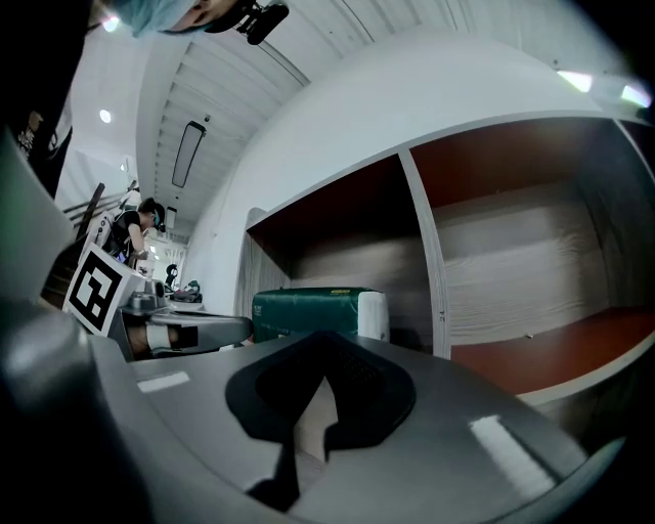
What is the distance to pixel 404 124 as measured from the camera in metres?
0.28

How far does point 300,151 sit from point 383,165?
0.52 metres

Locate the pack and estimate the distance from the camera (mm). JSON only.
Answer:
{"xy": [306, 311], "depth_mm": 139}

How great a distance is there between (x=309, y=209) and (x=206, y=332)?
20.3 centimetres

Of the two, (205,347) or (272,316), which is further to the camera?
(272,316)

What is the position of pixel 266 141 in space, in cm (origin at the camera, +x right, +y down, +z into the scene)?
(-43.3, -80.4, 89.5)

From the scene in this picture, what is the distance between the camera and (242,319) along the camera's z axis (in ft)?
0.45

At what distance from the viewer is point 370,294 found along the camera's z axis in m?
0.12

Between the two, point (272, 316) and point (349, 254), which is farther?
point (349, 254)

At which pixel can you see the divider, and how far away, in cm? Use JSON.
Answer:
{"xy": [433, 261], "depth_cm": 9.3}

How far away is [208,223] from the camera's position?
4.751ft

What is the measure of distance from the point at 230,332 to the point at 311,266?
23.3cm

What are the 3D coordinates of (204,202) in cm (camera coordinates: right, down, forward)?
(-229.1, -100.1, 231.2)

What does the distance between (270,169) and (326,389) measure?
84.1 centimetres

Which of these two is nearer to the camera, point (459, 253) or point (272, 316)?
point (272, 316)

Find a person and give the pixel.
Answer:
(139, 219)

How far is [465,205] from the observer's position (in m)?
0.19

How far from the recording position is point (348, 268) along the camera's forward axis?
0.943 feet

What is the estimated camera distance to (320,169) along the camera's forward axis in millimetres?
418

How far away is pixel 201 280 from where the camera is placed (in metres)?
1.09
